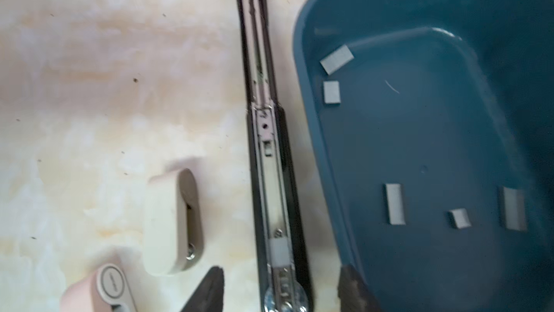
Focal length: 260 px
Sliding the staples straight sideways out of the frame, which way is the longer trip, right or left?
left
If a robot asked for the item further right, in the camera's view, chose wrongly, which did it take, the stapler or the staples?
the stapler
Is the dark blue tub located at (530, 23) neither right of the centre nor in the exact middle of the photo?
no
